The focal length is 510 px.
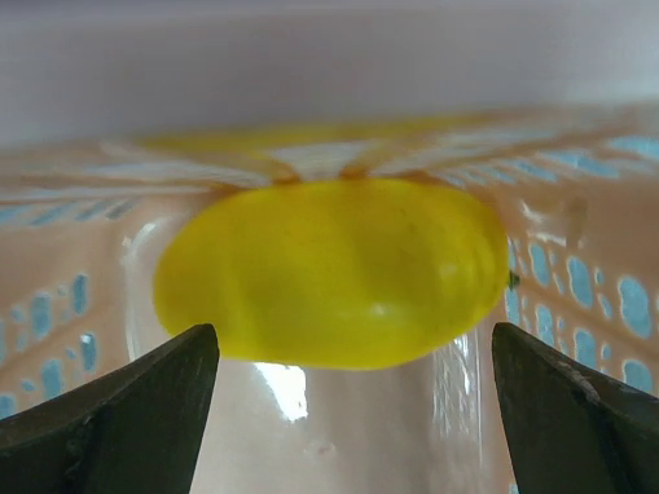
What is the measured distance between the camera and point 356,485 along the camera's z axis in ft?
0.767

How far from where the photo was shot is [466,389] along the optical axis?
0.225 meters

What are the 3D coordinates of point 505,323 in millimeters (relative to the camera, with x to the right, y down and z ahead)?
(48, 21, 134)

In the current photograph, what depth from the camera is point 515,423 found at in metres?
0.119

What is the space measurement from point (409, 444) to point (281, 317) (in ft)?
0.393

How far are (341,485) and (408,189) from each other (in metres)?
0.155

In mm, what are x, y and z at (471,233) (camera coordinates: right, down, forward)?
(43, -4, 150)

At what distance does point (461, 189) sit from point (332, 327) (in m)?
0.059

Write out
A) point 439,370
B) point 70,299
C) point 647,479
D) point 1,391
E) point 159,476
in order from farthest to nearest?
1. point 439,370
2. point 70,299
3. point 1,391
4. point 159,476
5. point 647,479

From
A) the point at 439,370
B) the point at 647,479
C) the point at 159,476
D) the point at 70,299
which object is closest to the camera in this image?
the point at 647,479

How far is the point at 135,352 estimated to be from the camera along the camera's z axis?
0.685 ft

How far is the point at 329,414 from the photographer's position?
22.6 centimetres

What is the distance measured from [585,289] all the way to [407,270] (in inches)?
2.01

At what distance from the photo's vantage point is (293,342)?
15.1 cm

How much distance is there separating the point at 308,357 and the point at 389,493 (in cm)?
12.2

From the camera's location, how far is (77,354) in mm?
180

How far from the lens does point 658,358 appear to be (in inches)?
4.54

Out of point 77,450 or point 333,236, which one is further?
point 333,236

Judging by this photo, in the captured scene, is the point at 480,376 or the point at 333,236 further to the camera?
the point at 480,376

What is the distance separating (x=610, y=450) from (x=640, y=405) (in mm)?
11

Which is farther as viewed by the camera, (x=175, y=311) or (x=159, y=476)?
(x=175, y=311)

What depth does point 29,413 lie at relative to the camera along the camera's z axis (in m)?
0.086

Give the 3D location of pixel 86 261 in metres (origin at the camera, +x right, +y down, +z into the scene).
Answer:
(-0.085, 0.005, 0.180)
